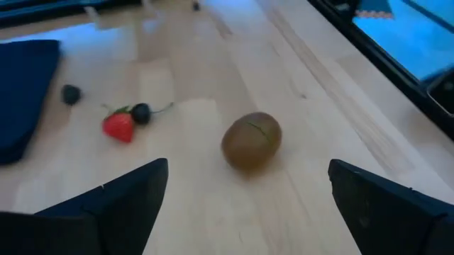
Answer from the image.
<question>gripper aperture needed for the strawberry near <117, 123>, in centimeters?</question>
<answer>3cm</answer>
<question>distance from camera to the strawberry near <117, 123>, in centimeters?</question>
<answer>26cm</answer>
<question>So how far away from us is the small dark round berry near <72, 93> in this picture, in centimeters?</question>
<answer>30cm</answer>
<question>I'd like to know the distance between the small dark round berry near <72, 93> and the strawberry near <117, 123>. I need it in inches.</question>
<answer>4in</answer>
